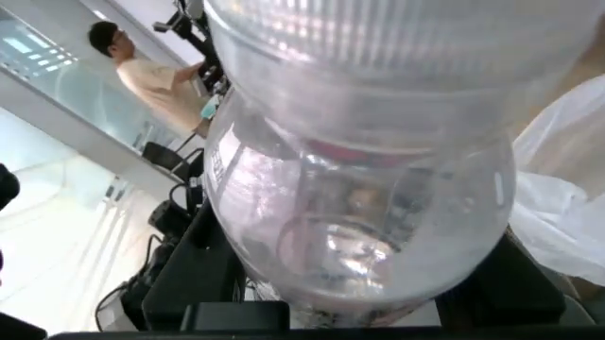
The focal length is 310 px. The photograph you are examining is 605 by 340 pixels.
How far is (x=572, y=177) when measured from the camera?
1.429 ft

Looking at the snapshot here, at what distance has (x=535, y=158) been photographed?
1.479 feet

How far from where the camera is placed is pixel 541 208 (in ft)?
1.302

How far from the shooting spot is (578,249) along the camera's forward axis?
0.361 m

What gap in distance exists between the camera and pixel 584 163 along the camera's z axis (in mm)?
434

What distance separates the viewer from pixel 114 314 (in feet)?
1.705

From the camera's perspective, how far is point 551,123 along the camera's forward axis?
1.446 feet

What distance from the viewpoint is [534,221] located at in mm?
402
